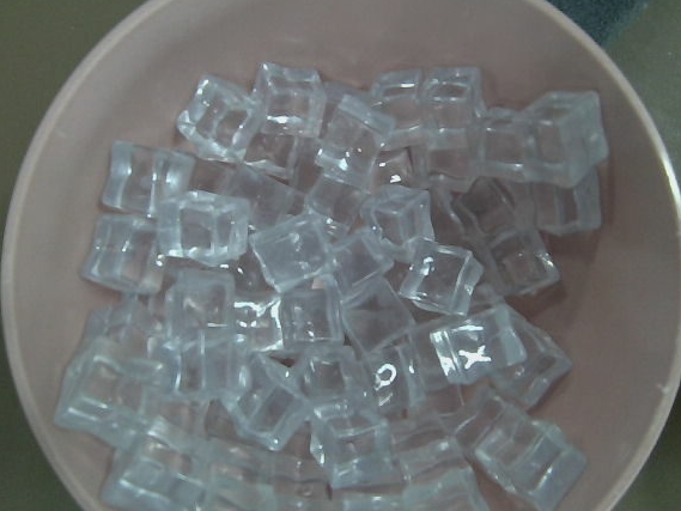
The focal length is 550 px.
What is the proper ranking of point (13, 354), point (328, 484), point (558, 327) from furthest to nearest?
point (558, 327), point (328, 484), point (13, 354)

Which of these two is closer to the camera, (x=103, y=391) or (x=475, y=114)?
(x=103, y=391)

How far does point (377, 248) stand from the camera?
21.3cm

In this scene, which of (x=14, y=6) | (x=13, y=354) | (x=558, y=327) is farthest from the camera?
(x=14, y=6)

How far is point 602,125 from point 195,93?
0.141 m

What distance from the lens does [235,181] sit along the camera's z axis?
207 mm

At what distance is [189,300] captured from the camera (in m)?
0.195

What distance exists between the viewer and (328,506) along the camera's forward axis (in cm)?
18.2

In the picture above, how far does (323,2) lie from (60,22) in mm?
152

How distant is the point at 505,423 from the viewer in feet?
0.628

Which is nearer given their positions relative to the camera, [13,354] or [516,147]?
[13,354]

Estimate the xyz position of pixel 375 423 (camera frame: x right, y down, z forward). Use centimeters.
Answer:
(1.2, 5.8, 19.3)

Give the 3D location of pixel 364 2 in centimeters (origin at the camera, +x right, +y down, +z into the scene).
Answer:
(0.8, -8.5, 18.6)

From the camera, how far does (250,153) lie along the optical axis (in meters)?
0.214

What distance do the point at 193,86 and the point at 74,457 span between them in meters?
0.129

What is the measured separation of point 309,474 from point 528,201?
4.85 inches

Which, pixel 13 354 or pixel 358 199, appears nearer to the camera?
pixel 13 354

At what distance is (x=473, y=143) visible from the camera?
0.671ft

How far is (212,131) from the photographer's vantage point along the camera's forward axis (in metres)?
0.207

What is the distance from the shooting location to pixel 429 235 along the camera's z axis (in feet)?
0.715

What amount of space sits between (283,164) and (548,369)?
0.411 ft

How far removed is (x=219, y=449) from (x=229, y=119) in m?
0.118

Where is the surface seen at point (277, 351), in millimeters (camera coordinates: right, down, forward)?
(-23, 35, 204)
